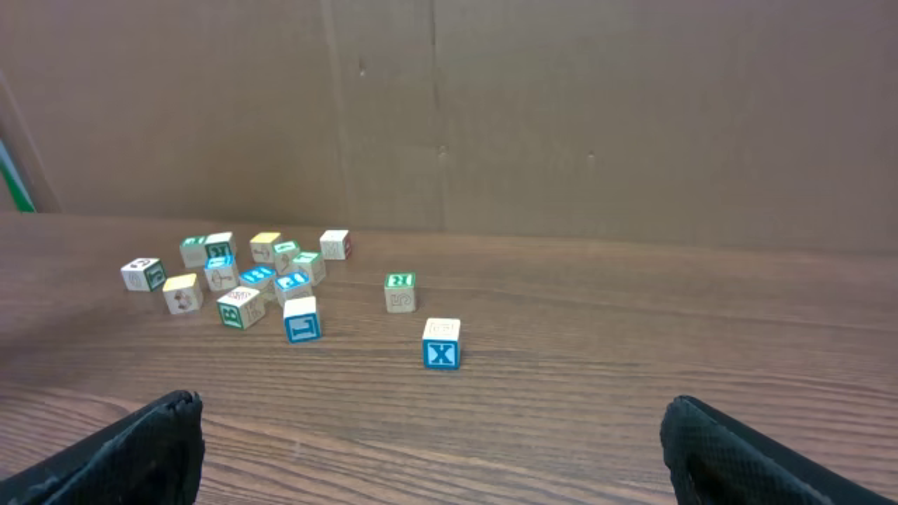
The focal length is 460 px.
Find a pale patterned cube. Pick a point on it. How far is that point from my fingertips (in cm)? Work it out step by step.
Where the fingertips would meet: at (443, 417), depth ≈ 9.5 cm
Pale patterned cube: at (142, 272), depth ≈ 52.3 cm
Ahead = object depth − fingertip depth = 52.3 − 9.5 = 42.8 cm
Right of the fingertips ≈ -34.9 cm
Down from the fingertips ≈ -0.9 cm
Distance = √(ahead² + right² + down²) = √(42.8² + (-34.9)² + (-0.9)²) = 55.2 cm
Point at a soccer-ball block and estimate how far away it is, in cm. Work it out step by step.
Pixel: (441, 341)
Opposite edges: (441, 319), (441, 368)
Apparent size = 368 − 319 = 49 px
Real size ≈ 4.1 cm
Depth = focal length × real size ÷ apparent size = 460 × 4.1 ÷ 49 = 38.5 cm
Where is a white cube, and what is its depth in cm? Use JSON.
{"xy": [334, 239], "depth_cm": 57.7}
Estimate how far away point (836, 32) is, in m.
0.454
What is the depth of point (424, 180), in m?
0.632
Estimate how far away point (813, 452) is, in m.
0.294
